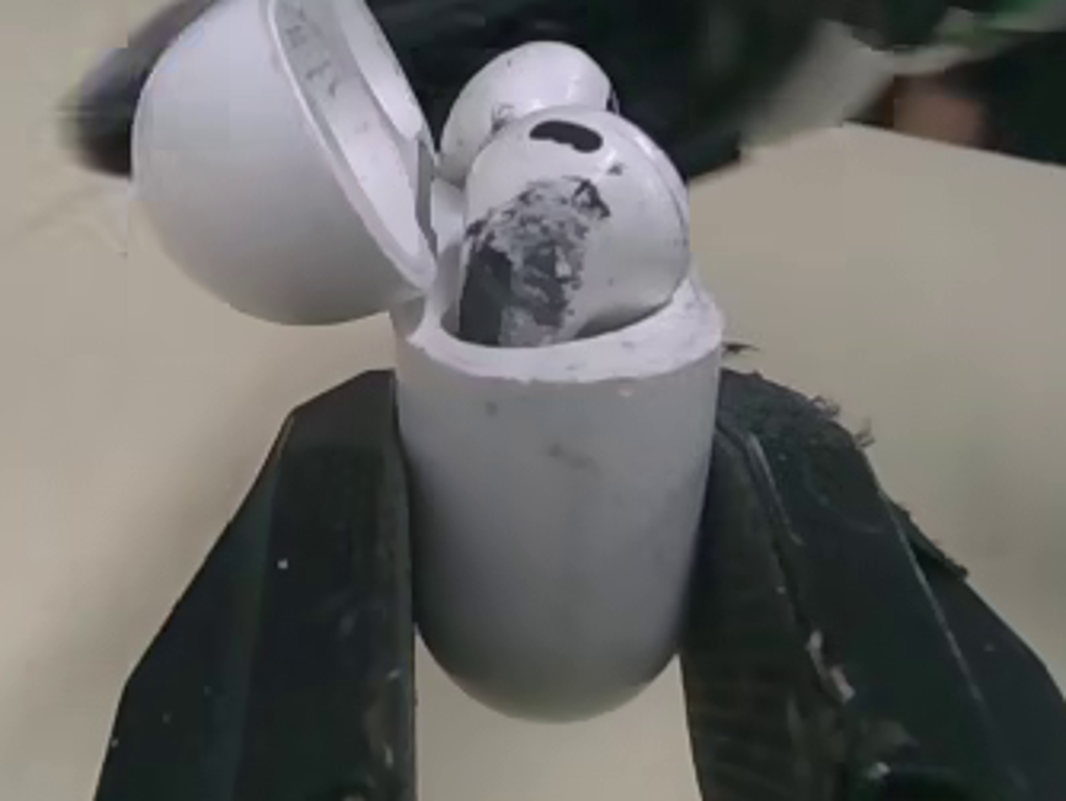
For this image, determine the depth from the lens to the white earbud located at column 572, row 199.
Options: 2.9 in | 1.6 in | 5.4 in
2.9 in
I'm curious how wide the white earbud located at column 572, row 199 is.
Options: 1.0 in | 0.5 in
0.5 in
